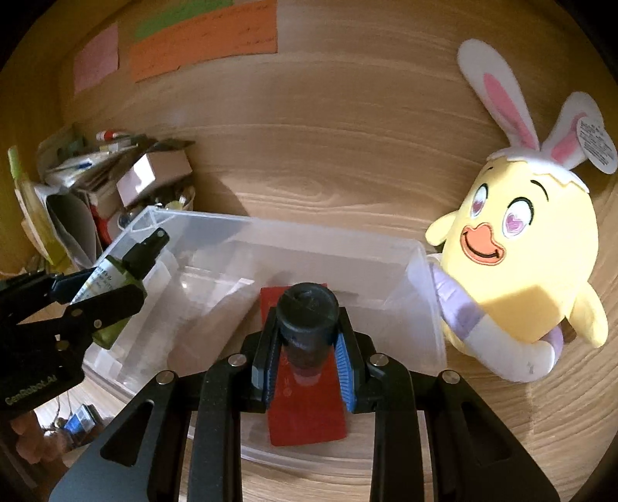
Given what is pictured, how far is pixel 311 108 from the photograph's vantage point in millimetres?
199

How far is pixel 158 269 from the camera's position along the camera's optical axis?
218 mm

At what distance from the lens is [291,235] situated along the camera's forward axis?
18.8 centimetres

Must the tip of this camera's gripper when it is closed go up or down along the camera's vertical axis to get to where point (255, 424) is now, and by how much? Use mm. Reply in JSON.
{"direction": "down", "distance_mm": 84}

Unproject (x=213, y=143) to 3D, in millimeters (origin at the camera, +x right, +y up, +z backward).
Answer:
(-108, 131, -243)

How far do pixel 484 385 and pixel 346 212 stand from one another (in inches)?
9.35

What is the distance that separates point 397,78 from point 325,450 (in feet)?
1.00

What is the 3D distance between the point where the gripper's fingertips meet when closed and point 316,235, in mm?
77

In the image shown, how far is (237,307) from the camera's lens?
7.79 inches

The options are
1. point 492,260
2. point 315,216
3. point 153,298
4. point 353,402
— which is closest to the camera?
point 353,402

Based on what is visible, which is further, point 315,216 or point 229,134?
point 315,216

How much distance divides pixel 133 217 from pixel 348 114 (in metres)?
0.25

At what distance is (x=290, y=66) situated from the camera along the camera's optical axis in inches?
6.78

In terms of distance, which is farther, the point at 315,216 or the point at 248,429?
the point at 315,216

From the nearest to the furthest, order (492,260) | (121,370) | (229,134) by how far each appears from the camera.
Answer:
(492,260) < (121,370) < (229,134)

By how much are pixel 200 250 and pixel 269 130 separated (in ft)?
0.46

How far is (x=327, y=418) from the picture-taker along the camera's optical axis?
13.7 centimetres

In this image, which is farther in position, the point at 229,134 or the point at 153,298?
the point at 229,134

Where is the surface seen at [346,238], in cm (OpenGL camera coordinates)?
(3.2, 1.4, -18.2)

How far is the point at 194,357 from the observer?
157 mm

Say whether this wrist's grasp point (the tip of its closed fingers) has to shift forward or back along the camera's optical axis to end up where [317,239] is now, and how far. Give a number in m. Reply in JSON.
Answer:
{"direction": "forward", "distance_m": 0.059}

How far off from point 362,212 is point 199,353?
21.8 cm

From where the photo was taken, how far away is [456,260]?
15.6 cm

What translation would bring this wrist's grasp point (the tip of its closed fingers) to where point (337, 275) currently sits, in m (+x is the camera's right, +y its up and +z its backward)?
(0.027, 0.020, -0.081)

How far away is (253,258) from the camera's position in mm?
214

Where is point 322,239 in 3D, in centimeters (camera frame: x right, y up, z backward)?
(1.4, 1.3, -18.6)
